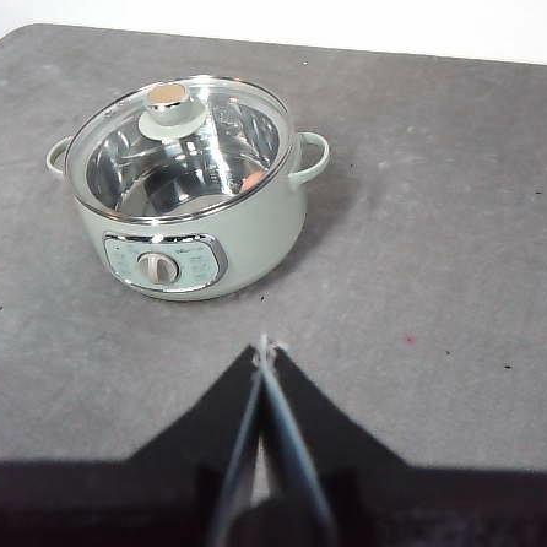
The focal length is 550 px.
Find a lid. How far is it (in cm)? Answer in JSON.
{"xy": [149, 163], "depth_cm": 65.3}
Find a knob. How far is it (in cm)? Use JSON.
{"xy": [158, 267], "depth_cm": 52.8}
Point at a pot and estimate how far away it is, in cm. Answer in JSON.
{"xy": [183, 173], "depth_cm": 67.6}
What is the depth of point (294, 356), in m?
0.543
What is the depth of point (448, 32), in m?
0.856
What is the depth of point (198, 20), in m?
1.018
